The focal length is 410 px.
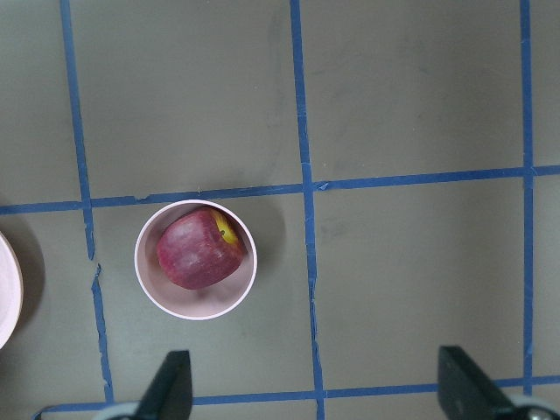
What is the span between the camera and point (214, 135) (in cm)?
43.4

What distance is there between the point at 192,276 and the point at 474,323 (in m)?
0.311

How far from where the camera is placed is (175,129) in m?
0.434

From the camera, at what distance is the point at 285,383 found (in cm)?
46.5

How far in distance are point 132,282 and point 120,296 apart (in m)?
0.022

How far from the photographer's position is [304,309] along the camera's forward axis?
1.490ft

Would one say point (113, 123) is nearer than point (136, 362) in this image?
Yes

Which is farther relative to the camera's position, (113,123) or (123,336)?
(123,336)

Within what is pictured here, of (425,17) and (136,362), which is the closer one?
(425,17)

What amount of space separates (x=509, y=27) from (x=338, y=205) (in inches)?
9.91

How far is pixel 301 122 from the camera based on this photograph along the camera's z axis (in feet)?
1.410

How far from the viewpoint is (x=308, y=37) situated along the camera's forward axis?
1.377 ft

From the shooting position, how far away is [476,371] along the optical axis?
0.411 feet

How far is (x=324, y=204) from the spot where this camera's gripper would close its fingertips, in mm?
289

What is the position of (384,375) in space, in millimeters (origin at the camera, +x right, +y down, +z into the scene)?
(117, 186, 461)

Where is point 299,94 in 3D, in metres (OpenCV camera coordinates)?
(0.019, -0.123, 0.427)

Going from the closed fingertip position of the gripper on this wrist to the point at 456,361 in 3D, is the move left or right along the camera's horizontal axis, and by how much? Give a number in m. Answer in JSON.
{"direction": "right", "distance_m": 0.045}

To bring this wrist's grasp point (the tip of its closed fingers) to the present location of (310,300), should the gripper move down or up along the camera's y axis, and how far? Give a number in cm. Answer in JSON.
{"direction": "down", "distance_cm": 4.1}

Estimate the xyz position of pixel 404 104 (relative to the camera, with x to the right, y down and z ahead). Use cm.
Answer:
(12.9, -11.2, 42.5)

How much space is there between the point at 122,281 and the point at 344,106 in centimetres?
31.0

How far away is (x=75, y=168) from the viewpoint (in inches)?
17.36

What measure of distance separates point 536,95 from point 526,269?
186mm

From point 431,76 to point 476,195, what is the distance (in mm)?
134

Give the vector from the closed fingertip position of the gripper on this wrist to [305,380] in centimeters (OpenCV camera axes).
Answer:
(1.6, 13.5, 30.3)

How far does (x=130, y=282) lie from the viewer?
1.496 ft
